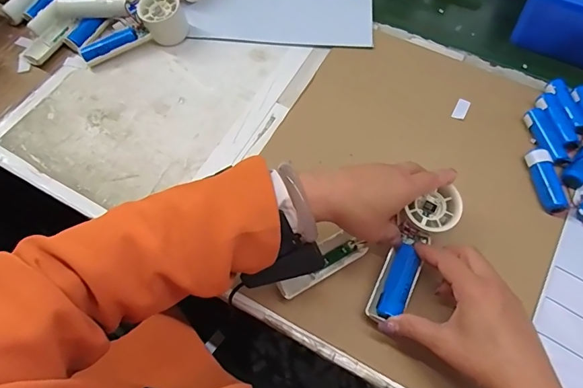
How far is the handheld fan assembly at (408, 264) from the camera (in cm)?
40.5
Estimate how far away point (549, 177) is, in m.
0.455
